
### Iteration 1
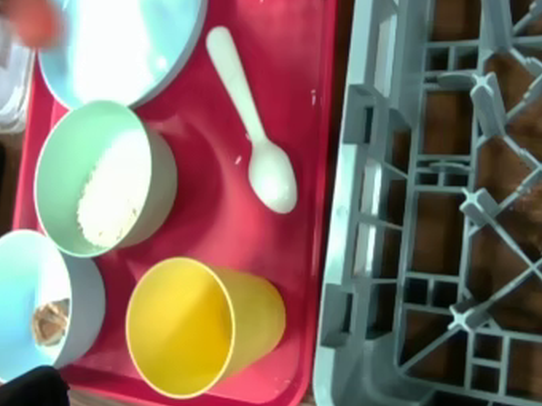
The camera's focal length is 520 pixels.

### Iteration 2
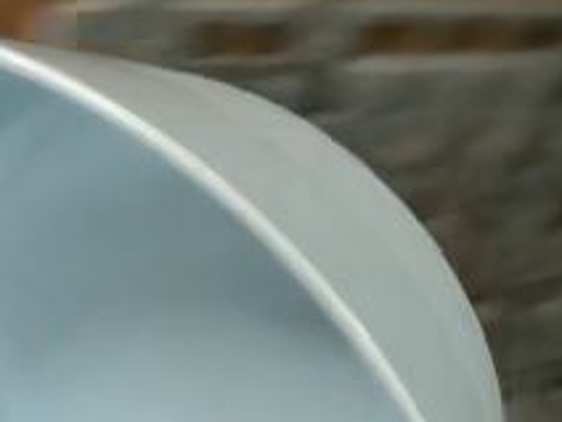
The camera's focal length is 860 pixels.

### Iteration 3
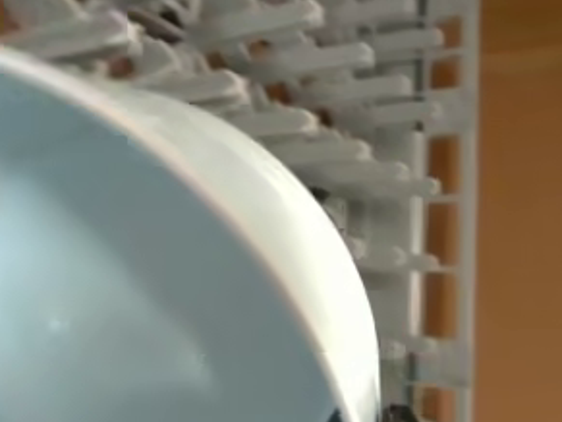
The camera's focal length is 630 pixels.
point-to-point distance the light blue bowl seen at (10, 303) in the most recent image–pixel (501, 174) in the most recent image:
593mm
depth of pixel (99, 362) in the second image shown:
155mm
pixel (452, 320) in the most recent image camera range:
452mm
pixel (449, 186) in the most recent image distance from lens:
467mm
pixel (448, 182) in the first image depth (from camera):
305mm
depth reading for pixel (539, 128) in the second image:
537mm
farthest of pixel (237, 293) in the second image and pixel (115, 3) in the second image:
pixel (115, 3) in the second image
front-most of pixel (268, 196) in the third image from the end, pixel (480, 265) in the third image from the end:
pixel (480, 265) in the third image from the end
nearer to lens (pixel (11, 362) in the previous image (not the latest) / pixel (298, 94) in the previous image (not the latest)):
pixel (11, 362) in the previous image (not the latest)
